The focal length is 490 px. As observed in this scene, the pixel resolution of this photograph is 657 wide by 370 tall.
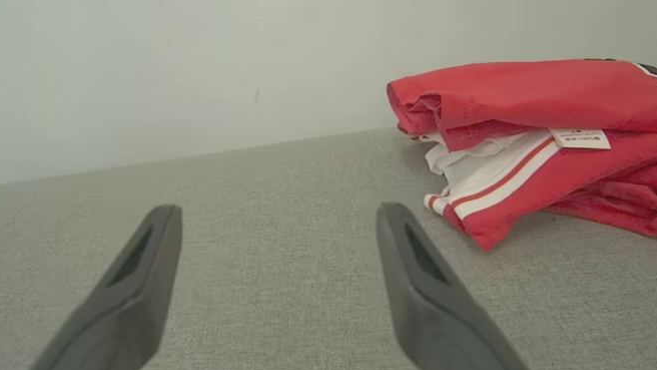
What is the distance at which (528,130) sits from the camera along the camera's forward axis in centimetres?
28.6

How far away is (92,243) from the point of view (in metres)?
0.304

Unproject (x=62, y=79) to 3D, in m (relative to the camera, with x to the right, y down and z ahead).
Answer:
(-0.316, -0.125, 0.559)

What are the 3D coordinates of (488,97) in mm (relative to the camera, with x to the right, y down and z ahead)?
(87, -48, 276)

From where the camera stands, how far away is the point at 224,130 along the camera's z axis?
1.951 feet

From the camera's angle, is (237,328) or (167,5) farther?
(167,5)

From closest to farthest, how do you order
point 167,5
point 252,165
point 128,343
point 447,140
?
point 128,343
point 447,140
point 252,165
point 167,5

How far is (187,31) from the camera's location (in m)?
0.535

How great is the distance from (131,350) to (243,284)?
0.183 metres

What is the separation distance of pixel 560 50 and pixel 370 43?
208mm

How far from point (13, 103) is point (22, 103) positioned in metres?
0.012

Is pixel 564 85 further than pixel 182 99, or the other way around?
pixel 182 99

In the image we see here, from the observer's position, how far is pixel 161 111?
581 mm

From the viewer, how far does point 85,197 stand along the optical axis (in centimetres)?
35.6

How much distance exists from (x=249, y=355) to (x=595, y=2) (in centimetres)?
51.1

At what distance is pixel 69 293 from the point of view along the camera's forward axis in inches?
10.40

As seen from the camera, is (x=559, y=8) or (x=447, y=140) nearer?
(x=447, y=140)

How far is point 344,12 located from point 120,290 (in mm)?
494

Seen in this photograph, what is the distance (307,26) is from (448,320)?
49.7 cm

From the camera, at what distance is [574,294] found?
0.783 feet

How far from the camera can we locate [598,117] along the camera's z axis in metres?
0.264

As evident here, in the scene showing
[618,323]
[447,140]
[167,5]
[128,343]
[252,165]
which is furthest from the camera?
[167,5]

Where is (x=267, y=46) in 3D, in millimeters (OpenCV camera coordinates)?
(-68, -155, 546)
